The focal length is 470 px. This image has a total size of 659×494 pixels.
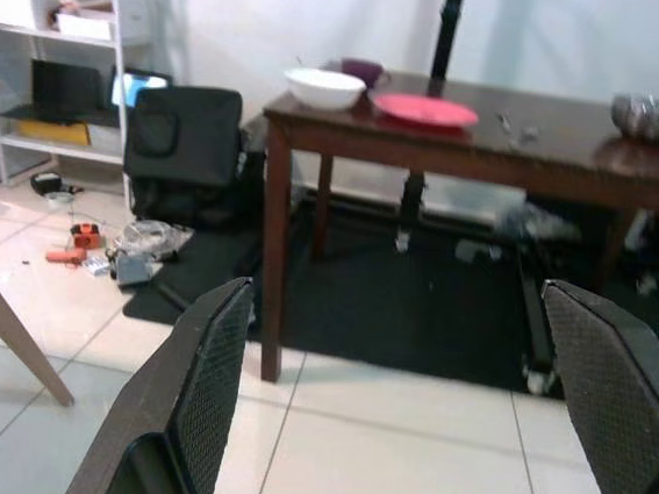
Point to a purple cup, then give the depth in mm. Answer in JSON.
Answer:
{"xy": [364, 72], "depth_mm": 953}

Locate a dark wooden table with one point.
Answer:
(437, 145)

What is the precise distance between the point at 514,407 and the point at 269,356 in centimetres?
60.2

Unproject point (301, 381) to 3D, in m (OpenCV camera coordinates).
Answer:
(-0.066, 0.322, 1.134)

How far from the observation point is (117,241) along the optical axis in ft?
5.174

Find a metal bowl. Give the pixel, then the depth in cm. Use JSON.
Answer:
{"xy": [650, 112], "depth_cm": 86.8}

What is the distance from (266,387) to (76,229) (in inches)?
34.53

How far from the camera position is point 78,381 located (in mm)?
1066

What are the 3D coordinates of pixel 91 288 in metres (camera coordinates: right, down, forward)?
(-0.677, 0.118, 1.355)

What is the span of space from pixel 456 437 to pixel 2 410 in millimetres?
957

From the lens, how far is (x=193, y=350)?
81mm

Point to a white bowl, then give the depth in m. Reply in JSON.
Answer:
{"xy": [323, 87], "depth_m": 0.829}

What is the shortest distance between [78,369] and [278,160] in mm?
698

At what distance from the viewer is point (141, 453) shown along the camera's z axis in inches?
2.63

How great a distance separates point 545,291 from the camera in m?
0.109

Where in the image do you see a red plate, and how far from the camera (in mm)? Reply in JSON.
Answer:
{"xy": [423, 108], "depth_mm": 920}

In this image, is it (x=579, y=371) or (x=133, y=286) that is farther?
(x=133, y=286)

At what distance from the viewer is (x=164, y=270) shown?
146.5cm

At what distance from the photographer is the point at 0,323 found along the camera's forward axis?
84.7 cm

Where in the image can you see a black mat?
(437, 321)

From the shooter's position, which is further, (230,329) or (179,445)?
(230,329)

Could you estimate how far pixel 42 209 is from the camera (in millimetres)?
1751
